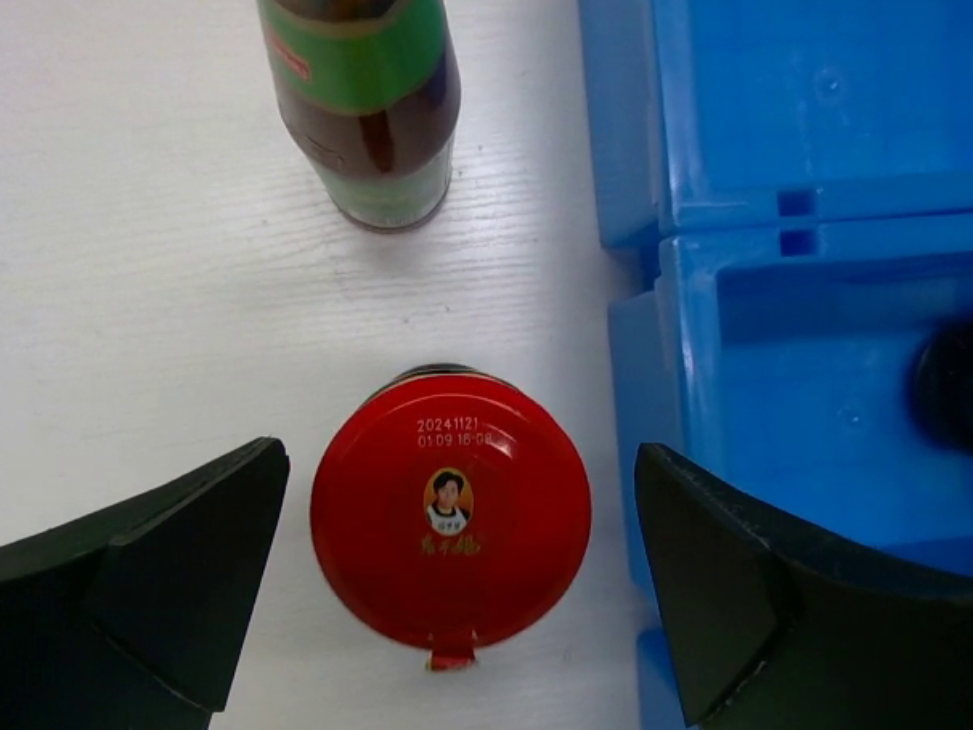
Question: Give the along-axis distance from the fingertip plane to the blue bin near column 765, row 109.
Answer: 19.4 centimetres

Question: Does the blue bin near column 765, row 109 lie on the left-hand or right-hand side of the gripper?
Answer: right

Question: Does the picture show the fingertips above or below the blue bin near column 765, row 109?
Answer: below

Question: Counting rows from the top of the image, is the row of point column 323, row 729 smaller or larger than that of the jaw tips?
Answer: larger

